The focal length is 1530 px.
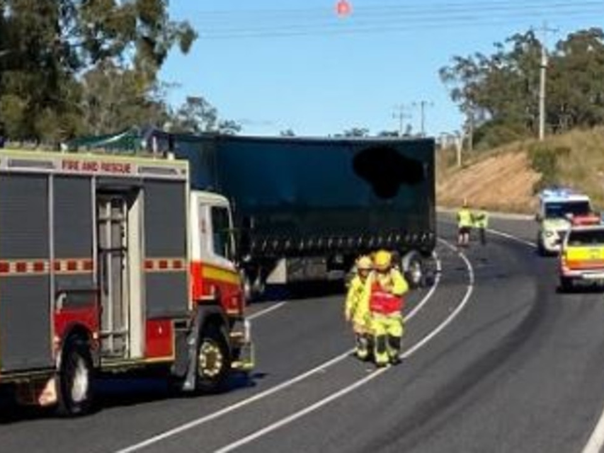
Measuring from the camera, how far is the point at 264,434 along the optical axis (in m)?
14.8

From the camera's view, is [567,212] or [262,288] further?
[567,212]

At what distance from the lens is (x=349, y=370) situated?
21.6 meters

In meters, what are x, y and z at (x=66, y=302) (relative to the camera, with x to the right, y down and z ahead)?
(-2.55, 0.83, 16.64)

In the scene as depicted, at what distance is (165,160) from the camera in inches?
742

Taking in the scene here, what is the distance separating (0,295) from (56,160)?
1733mm

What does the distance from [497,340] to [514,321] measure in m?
4.27

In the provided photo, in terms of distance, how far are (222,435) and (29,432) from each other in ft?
6.92

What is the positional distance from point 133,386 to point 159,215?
3.32m

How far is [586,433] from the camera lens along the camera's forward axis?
1450 cm

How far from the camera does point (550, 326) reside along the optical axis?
2820 centimetres

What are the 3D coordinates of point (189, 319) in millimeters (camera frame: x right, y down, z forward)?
(-1381, 1141, 18898)

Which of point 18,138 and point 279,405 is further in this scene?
point 18,138

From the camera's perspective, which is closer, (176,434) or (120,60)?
(176,434)

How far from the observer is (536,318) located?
30242mm

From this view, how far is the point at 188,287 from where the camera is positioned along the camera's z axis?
62.2 ft

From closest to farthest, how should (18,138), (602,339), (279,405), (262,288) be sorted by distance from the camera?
(279,405)
(602,339)
(262,288)
(18,138)

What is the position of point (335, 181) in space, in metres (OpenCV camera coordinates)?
(0.84, -1.15, 38.75)

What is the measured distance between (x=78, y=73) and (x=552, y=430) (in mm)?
42976

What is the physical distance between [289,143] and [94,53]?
61.6 feet

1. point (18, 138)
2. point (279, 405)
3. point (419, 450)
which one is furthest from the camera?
point (18, 138)

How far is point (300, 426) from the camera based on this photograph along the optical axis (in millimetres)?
15328

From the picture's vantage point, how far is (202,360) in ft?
63.0
